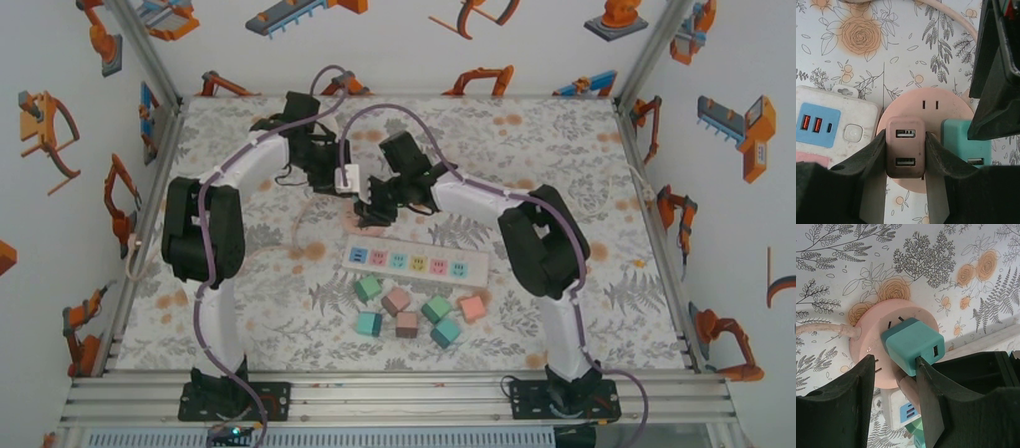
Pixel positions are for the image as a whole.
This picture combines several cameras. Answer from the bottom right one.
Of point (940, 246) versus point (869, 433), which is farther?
point (869, 433)

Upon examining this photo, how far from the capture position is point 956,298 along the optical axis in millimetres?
254

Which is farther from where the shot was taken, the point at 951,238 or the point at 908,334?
the point at 951,238

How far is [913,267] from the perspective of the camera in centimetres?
19.7

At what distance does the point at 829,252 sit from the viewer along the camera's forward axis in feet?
0.483

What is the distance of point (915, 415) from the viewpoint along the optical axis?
26.2 cm

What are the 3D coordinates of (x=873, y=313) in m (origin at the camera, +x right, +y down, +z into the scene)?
(-0.033, -0.022, 0.172)

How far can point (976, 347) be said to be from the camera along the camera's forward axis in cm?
30.0

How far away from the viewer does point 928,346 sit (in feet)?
0.476

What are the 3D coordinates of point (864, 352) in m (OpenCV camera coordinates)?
(-0.041, 0.016, 0.171)

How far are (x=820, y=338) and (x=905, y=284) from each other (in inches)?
4.13

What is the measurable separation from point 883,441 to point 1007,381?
240 millimetres

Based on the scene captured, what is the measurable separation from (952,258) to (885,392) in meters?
0.180

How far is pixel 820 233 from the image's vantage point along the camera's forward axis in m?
0.138

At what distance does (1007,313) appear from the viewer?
1.119 feet

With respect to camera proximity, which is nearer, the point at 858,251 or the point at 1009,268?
the point at 858,251

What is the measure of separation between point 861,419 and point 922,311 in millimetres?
127
